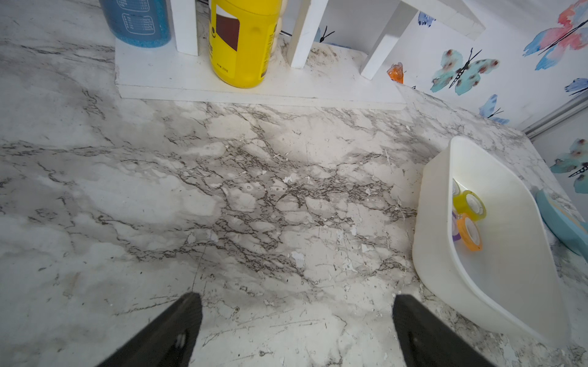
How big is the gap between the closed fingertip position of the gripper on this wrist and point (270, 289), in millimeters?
107

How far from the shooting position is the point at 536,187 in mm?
478

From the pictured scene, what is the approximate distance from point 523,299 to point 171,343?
1.216 feet

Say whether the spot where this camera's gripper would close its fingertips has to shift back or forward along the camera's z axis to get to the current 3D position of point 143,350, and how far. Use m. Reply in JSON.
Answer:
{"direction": "back", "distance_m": 0.034}

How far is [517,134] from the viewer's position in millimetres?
591

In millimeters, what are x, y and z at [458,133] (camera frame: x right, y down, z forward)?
(364, -113, 462)

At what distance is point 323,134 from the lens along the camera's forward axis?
30.7 centimetres

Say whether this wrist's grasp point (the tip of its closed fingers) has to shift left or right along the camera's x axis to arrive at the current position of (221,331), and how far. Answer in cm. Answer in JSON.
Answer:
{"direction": "left", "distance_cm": 6.1}

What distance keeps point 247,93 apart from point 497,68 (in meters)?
0.604

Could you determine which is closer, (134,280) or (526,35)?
(134,280)

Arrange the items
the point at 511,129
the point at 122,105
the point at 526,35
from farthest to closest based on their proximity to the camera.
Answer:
the point at 511,129
the point at 526,35
the point at 122,105

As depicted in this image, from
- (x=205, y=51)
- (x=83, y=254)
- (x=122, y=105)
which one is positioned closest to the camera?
(x=83, y=254)

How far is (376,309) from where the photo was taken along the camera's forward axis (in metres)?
0.218

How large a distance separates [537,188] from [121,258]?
762 millimetres

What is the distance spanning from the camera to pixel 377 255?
247mm

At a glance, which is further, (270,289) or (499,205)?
(499,205)

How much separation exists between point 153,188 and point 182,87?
0.119 metres

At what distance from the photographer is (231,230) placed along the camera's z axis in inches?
7.97

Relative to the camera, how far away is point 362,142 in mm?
330

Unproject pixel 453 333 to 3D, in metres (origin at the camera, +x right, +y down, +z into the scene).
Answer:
(0.054, 0.047, 0.071)

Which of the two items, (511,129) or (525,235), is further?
(511,129)

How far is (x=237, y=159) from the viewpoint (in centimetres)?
23.8

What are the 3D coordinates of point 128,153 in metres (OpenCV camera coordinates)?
(-0.164, -0.030, 0.200)

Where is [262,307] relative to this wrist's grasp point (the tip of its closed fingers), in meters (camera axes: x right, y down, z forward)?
(-0.031, 0.050, 0.088)

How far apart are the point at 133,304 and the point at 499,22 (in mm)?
712

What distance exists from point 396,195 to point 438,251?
0.102m

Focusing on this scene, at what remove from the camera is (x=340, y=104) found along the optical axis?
345mm
